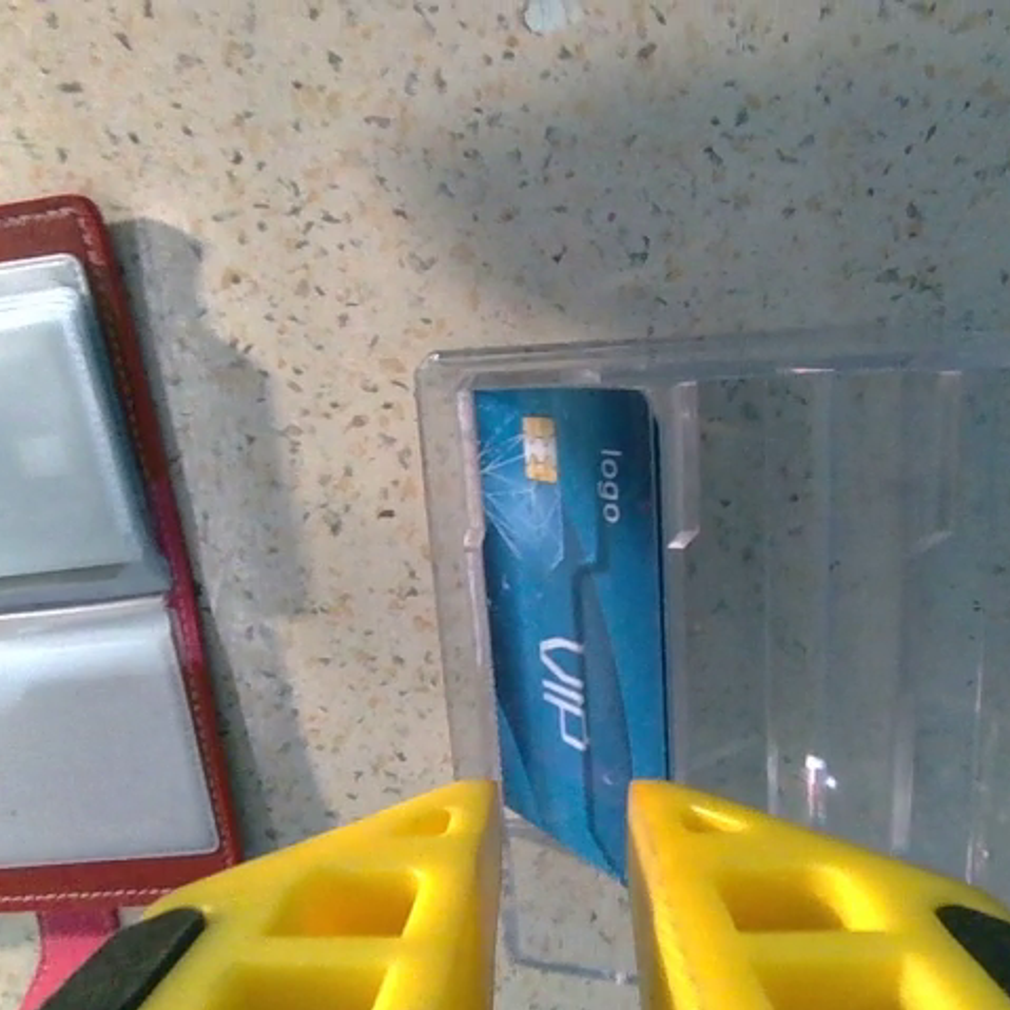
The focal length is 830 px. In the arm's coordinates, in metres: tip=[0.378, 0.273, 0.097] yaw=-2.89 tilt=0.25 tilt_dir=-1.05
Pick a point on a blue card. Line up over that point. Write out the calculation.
Blue card: pixel (570, 635)
Going straight down, the gripper lands at: (580, 658)
Error right in the picture ≈ -0.002 m
Error up in the picture ≈ 0.003 m
Picture right, in the arm's axes = (cos(yaw), sin(yaw)) = (cos(-2.89), sin(-2.89)) = (-0.969, -0.249)
Picture up, in the arm's axes = (-sin(yaw), cos(yaw)) = (0.249, -0.969)
Move = error right * picture right + error up * picture up = -0.002 * (-0.969, -0.249) + 0.003 * (0.249, -0.969) = (0.003, -0.002) m
Target = tip + move = (0.378, 0.273) + (0.003, -0.002) = (0.381, 0.271) m
Length of the move = sqrt(0.003^2 + (-0.002)^2) = 0.004 m
Lined up to begin with (within 0.02 m)? 0.004 < 0.02, so yes
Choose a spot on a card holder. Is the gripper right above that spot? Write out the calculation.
Card holder: pixel (1, 572)
Going straight down, the gripper lands at: (580, 658)
Error right in the picture ≈ -0.125 m
Error up in the picture ≈ 0.005 m
Picture right, in the arm's axes = (cos(yaw), sin(yaw)) = (cos(-2.89), sin(-2.89)) = (-0.969, -0.249)
Picture up, in the arm's axes = (-sin(yaw), cos(yaw)) = (0.249, -0.969)
Move = error right * picture right + error up * picture up = -0.125 * (-0.969, -0.249) + 0.005 * (0.249, -0.969) = (0.122, 0.026) m
Target = tip + move = (0.378, 0.273) + (0.122, 0.026) = (0.500, 0.299) m
Length of the move = sqrt(0.122^2 + 0.026^2) = 0.125 m
Lined up (within 0.02 m)? 0.125 >= 0.02, so no
